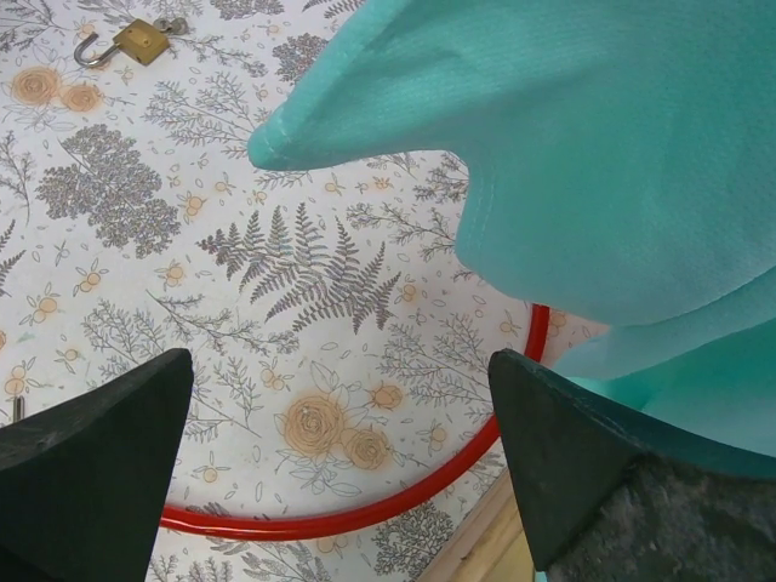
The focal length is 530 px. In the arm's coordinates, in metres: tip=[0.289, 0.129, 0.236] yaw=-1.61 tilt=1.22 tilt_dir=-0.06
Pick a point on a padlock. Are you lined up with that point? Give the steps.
Padlock: pixel (140, 41)
Going straight down, the gripper lands at: (325, 433)
Error right in the picture ≈ -0.162 m
Error up in the picture ≈ 0.324 m
Picture right, in the arm's axes = (cos(yaw), sin(yaw)) = (cos(-1.61), sin(-1.61)) = (-0.039, -0.999)
Picture up, in the arm's axes = (-sin(yaw), cos(yaw)) = (0.999, -0.039)
Move = error right × picture right + error up × picture up = -0.162 × (-0.039, -0.999) + 0.324 × (0.999, -0.039) = (0.330, 0.149) m
Target = tip + move = (0.289, 0.129) + (0.330, 0.149) = (0.619, 0.278) m
Length of the move = √(0.330² + 0.149²) = 0.362 m
Lined up (within 0.02 m)? 0.362 ≥ 0.02, so no
